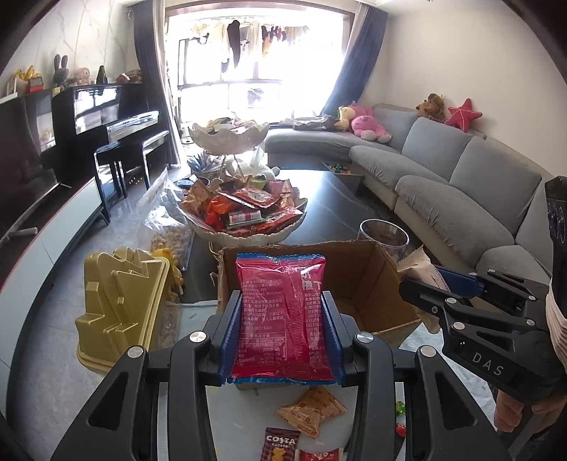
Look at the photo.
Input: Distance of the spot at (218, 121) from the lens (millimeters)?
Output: Around 436 mm.
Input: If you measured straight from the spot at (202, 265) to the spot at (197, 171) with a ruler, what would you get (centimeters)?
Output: Around 42.5 cm.
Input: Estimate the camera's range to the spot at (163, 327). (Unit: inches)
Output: Around 10.7 in.
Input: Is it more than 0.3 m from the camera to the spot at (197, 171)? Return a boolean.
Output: True
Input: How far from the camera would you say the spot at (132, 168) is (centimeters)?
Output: Around 150.3 cm.
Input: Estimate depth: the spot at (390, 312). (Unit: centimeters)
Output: Around 27.8 cm.
